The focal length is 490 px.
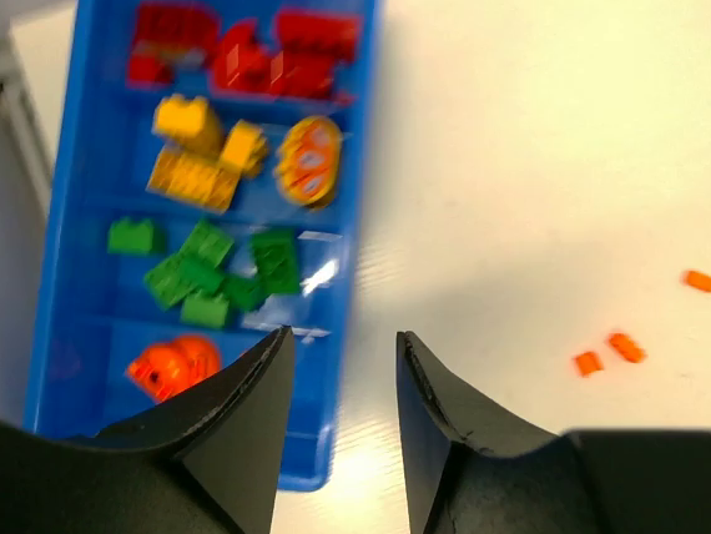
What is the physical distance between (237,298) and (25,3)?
29.8cm

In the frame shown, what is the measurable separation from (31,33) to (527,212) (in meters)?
0.44

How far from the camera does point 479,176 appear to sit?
398 millimetres

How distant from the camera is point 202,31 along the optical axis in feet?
1.22

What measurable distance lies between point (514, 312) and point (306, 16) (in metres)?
0.28

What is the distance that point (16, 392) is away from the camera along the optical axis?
33.5 cm

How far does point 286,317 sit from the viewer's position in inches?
15.36

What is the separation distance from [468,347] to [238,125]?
247mm

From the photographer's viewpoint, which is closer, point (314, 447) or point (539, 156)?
point (314, 447)

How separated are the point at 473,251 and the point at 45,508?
0.38m

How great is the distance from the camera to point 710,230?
391 mm

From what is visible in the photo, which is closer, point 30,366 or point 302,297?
point 30,366

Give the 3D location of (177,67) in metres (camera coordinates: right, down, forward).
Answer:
(-0.141, -0.158, 0.391)

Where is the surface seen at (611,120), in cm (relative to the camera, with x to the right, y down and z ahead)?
(21.0, -12.0, 39.8)

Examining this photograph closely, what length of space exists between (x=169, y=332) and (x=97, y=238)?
0.09m

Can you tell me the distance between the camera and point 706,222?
391mm

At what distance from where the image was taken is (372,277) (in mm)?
395

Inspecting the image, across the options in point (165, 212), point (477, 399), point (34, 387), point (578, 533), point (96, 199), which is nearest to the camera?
point (578, 533)

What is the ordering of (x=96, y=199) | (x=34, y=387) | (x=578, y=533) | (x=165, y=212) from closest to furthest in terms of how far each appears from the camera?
(x=578, y=533) → (x=34, y=387) → (x=96, y=199) → (x=165, y=212)

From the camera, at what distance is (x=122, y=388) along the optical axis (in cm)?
38.8

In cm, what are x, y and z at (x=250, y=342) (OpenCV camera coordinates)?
(-8.4, 6.0, 38.8)

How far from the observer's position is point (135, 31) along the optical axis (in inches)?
14.78

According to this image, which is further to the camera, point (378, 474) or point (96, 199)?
point (378, 474)
